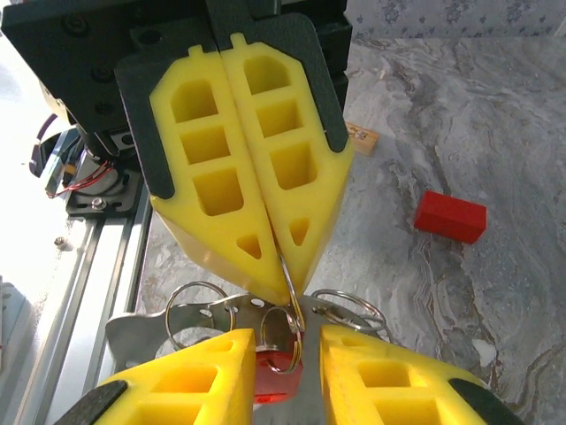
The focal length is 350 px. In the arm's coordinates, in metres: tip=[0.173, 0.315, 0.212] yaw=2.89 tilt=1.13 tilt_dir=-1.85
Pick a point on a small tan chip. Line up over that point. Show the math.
Small tan chip: pixel (361, 137)
Where the gripper would land: (283, 374)
Gap right in the picture: about 0.103 m
Gap up in the picture: about 0.304 m
Picture right, in the arm's axes = (cos(yaw), sin(yaw)) = (cos(2.89), sin(2.89)) = (-0.969, 0.249)
Picture up, in the arm's axes = (-sin(yaw), cos(yaw)) = (-0.249, -0.969)
Move = gap right * picture right + gap up * picture up = 0.103 * (-0.969, 0.249) + 0.304 * (-0.249, -0.969) = (-0.176, -0.269) m
New position = tip + move = (0.173, 0.315) + (-0.176, -0.269) = (-0.003, 0.046) m
Length of the move = sqrt((-0.176)^2 + (-0.269)^2) = 0.321 m
Lined up before moving (within 0.02 m)? 0.321 >= 0.02, so no
